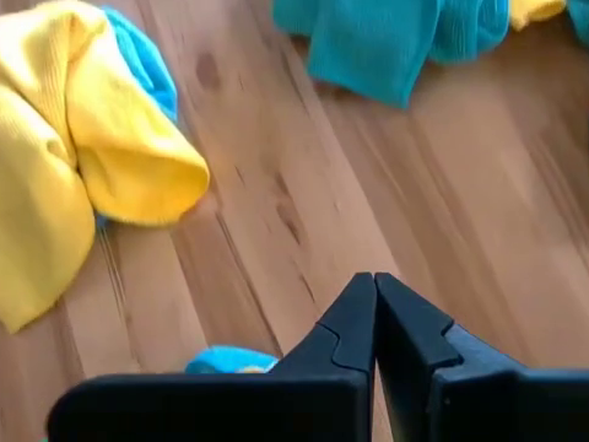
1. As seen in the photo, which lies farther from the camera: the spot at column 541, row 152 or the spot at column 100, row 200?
The spot at column 100, row 200
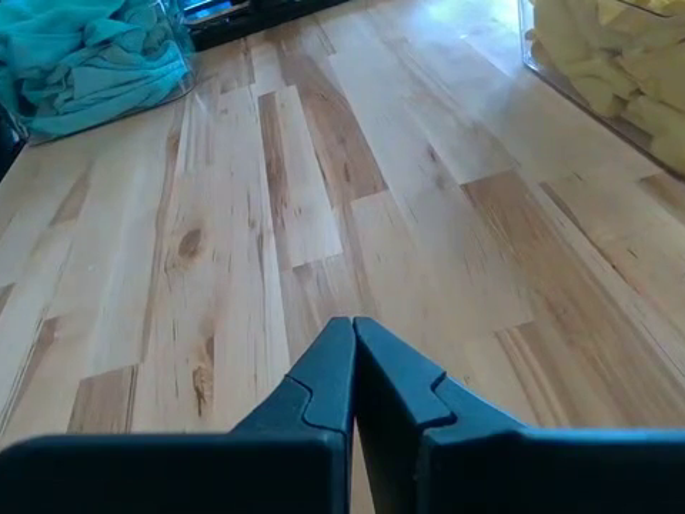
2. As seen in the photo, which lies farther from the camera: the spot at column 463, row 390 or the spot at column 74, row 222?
The spot at column 74, row 222
